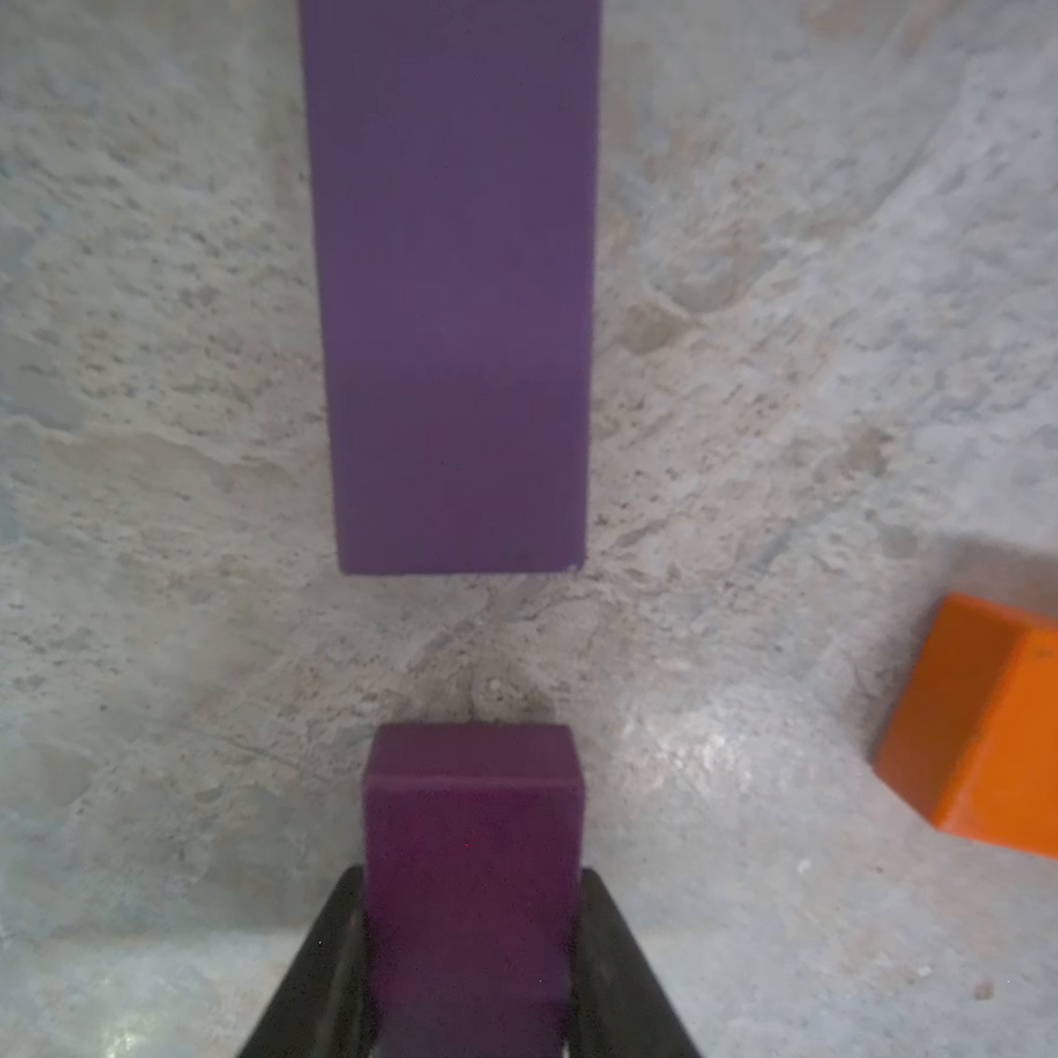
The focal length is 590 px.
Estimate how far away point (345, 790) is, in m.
0.090
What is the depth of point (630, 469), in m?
0.079
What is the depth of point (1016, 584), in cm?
8.4
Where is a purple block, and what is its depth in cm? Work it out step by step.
Pixel: (462, 865)
Edges: (365, 890), (577, 890)
Apparent size = 577 - 365 = 212 px
Real size ≈ 2.8 cm
Depth = focal length * real size / apparent size = 590 * 2.8 / 212 = 7.8 cm
